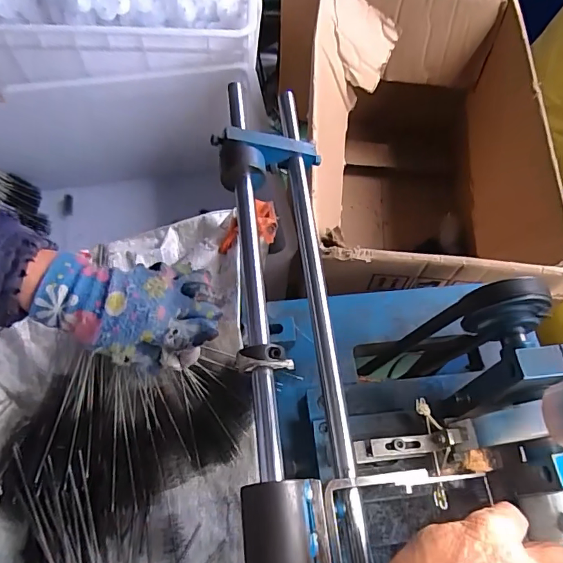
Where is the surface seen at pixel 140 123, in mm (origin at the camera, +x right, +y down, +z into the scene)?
(-272, -303, 918)

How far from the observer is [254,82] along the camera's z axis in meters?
0.864

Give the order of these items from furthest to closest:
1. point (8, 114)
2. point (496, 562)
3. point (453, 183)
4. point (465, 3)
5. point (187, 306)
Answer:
point (453, 183) > point (8, 114) > point (465, 3) > point (187, 306) > point (496, 562)

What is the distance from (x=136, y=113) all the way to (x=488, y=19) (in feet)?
2.108

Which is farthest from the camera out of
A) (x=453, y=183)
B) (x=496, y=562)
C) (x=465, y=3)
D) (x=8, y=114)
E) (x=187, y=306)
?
(x=453, y=183)

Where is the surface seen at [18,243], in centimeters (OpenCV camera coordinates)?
(-18.9, -2.6, 34.1)

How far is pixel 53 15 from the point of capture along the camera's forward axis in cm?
85.3

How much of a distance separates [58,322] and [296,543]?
9.01 inches

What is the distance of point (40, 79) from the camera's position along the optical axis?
2.758 feet

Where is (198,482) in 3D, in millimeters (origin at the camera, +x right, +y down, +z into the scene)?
(-70, 169, 388)

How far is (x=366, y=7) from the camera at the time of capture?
0.789 meters

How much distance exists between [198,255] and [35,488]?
0.245 m

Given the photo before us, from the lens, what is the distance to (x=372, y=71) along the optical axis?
30.67 inches

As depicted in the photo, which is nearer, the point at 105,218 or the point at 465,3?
the point at 465,3

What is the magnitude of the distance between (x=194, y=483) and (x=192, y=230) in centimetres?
27.9

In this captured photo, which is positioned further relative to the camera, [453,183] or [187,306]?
[453,183]

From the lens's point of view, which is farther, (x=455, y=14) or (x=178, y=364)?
(x=455, y=14)

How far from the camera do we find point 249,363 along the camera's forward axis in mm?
309

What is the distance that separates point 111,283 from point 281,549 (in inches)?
8.66

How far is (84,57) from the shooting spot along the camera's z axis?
821 millimetres

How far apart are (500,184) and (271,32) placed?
1.151 metres

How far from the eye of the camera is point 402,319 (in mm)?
456

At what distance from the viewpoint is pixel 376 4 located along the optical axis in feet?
2.600
